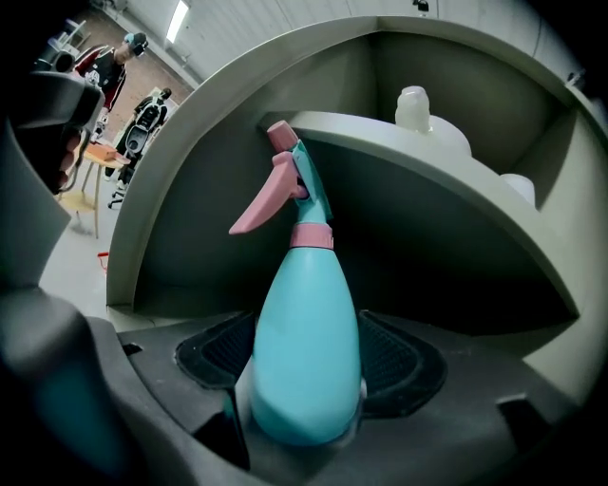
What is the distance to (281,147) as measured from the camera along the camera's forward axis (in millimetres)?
87

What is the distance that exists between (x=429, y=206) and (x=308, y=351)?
0.114 meters

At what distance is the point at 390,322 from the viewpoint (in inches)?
2.44

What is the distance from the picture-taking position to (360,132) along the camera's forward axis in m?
0.067

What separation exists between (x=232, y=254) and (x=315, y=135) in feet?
0.449

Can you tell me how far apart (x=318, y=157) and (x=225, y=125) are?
0.269 ft

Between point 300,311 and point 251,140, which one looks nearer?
point 300,311

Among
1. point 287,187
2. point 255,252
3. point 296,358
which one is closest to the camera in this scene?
point 296,358

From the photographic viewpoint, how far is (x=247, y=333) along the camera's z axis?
75 millimetres

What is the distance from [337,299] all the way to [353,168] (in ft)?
0.310

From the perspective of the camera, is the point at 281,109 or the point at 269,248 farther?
the point at 269,248

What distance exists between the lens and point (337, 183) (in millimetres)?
139

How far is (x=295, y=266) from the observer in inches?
3.38

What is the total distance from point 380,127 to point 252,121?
0.104 metres

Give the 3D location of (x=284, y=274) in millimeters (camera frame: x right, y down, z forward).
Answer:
(-13, 20, 87)

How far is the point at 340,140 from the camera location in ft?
0.255

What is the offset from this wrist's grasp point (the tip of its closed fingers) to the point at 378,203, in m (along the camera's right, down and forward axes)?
(0.074, -0.089, 0.016)

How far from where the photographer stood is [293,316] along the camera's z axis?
2.78 inches

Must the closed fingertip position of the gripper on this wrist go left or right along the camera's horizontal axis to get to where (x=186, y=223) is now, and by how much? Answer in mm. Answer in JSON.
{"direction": "left", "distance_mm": 90}

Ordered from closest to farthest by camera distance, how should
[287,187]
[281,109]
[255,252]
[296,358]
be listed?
[296,358] < [287,187] < [281,109] < [255,252]

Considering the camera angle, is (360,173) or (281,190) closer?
(281,190)

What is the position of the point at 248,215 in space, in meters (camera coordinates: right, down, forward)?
(-0.029, -0.013, 0.068)

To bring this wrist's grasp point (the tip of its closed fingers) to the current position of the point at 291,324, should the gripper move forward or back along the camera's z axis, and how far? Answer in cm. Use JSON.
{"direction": "back", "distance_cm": 3.7}

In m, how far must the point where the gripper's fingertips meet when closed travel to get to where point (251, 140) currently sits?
0.149

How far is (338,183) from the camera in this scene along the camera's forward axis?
137mm

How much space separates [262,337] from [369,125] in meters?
0.138

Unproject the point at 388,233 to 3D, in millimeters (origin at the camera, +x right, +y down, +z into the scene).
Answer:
(107, -12, 173)
